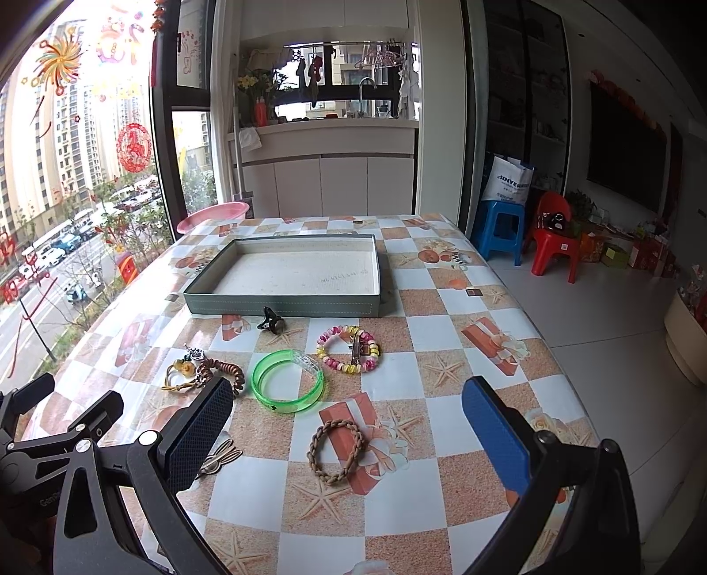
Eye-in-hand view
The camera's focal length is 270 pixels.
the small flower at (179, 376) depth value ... 10.8 in
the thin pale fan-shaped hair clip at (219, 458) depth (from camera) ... 7.8 in
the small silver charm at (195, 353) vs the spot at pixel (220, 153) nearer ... the small silver charm at (195, 353)
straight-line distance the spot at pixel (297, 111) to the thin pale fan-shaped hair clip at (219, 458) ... 87.1 in
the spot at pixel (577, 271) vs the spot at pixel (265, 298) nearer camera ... the spot at pixel (265, 298)
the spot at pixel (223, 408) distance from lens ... 3.8 in
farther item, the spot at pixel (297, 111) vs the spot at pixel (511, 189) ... the spot at pixel (297, 111)
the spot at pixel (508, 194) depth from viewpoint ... 55.1 in
